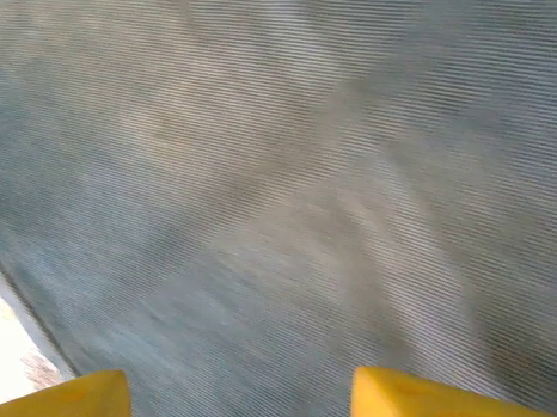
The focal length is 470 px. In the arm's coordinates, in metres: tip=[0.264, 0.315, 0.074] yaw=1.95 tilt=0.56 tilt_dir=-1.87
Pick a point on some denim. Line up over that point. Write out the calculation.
Denim: at (246, 166)
Spot straight below the gripper: (321, 310)
Offset right in the picture: about -0.024 m
Offset up in the picture: about 0.045 m
Picture right, in the arm's axes = (cos(yaw), sin(yaw)) = (cos(1.95), sin(1.95)) = (-0.370, 0.929)
Picture up, in the arm's axes = (-sin(yaw), cos(yaw)) = (-0.929, -0.370)
Move = offset right * picture right + offset up * picture up = -0.024 * (-0.370, 0.929) + 0.045 * (-0.929, -0.370) = (-0.033, -0.039) m
Target = tip + move = (0.264, 0.315) + (-0.033, -0.039) = (0.231, 0.276) m
Length of the move = sqrt((-0.033)^2 + (-0.039)^2) = 0.051 m
Lined up to begin with (within 0.02 m)? 0.051 >= 0.02, so no
